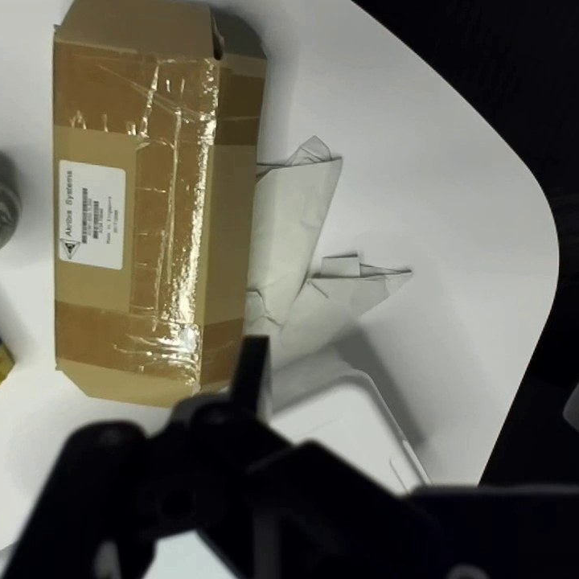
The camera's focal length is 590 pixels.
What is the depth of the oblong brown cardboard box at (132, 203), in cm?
43.1
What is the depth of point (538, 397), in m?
1.461
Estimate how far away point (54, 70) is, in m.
0.406
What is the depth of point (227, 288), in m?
0.455
